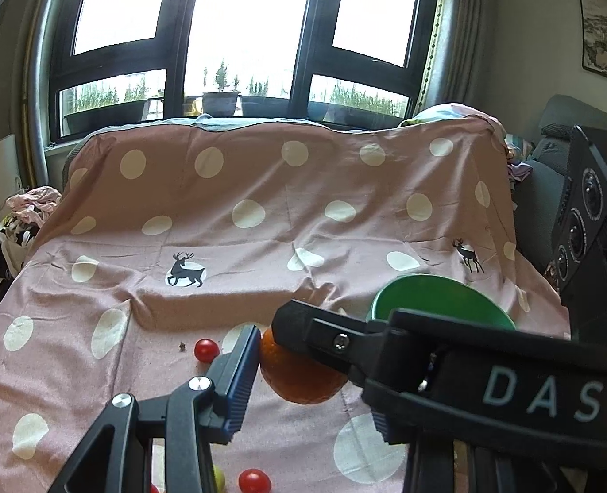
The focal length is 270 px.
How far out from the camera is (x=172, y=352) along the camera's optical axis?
0.28 metres

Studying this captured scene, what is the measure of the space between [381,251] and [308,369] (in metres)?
0.45

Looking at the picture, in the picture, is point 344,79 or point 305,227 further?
point 344,79

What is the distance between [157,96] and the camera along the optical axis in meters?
0.97

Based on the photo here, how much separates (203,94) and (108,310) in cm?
117.0

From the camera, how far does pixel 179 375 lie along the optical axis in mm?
253

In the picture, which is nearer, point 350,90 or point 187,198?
point 187,198

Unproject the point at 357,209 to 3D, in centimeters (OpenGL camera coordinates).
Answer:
(12.0, 8.2, -59.5)

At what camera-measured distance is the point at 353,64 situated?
1.10m

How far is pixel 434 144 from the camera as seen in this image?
0.63 meters

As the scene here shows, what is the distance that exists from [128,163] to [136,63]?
73.8cm

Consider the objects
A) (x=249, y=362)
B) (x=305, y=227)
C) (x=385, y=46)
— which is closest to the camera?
(x=249, y=362)

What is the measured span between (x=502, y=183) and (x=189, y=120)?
33.20 inches

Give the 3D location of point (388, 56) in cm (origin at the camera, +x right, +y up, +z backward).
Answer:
(42.8, 101.0, -112.3)

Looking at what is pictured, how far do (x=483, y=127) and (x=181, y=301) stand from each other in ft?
2.65

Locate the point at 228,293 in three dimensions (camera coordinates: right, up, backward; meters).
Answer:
(-0.096, -0.059, -0.336)

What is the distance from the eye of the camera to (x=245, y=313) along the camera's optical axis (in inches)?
13.26

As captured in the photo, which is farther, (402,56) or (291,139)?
(402,56)

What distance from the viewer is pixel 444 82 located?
3.156ft

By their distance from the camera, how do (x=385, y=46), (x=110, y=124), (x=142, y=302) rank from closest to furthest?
(x=142, y=302), (x=110, y=124), (x=385, y=46)

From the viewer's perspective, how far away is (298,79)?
107.5cm

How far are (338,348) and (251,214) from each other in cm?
48.2

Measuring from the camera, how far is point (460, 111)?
0.65 m
